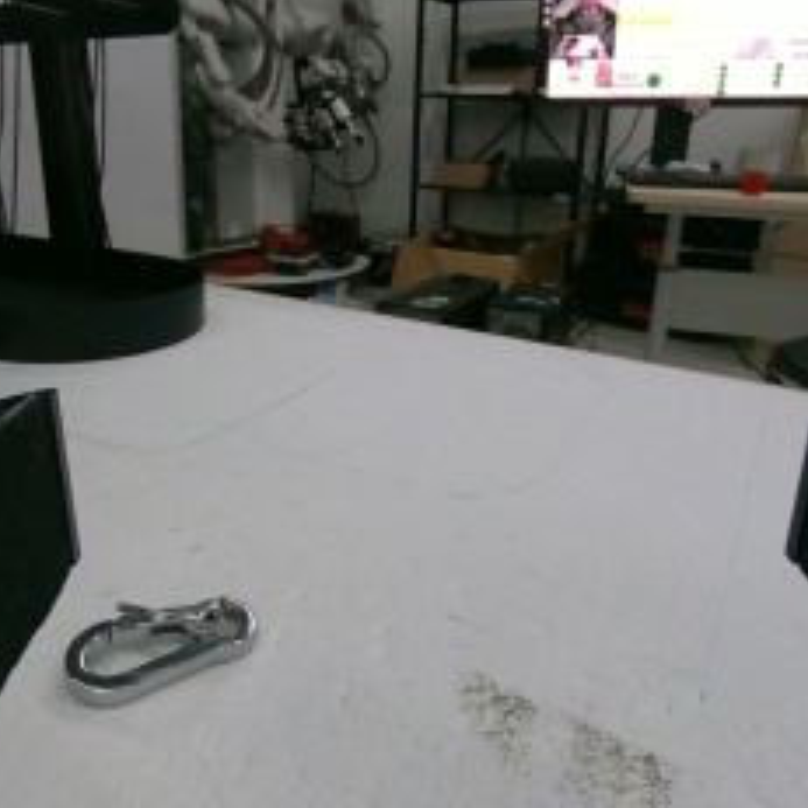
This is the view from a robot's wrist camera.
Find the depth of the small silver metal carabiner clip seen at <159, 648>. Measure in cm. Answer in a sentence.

From the lens, the small silver metal carabiner clip seen at <159, 648> is about 20 centimetres away.

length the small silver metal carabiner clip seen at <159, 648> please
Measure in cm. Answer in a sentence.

The longest side of the small silver metal carabiner clip seen at <159, 648> is approximately 5 centimetres.

